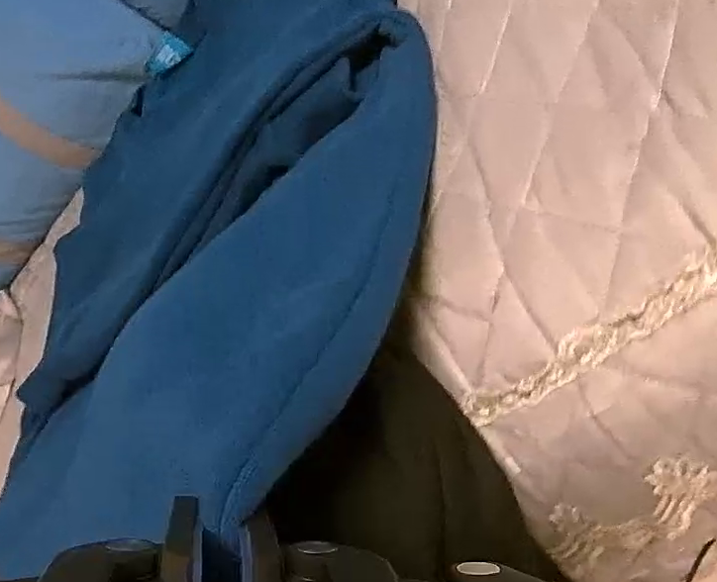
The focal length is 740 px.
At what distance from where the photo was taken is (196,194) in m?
0.44

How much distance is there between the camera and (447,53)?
342 millimetres

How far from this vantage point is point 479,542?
0.26 meters

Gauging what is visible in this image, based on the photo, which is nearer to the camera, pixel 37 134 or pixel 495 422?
pixel 495 422

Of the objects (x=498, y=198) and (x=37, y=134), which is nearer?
(x=498, y=198)

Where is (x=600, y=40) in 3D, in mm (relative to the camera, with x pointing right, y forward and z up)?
(98, 270, 98)

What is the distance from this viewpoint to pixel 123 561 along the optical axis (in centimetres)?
9.1

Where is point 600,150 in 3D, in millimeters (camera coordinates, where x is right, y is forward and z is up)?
(90, 259, 51)

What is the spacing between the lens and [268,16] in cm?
55.6

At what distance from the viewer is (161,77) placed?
67.9cm

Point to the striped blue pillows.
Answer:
[48,61]

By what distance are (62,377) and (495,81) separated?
0.44 metres

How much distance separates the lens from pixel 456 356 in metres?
0.30

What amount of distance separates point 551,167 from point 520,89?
0.04m

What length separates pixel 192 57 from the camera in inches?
25.84

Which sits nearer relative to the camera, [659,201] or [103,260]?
[659,201]

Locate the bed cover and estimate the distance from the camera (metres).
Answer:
(671, 91), 0.240 metres

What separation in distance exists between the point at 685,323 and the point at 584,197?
0.194ft

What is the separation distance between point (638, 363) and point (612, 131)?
0.271 feet
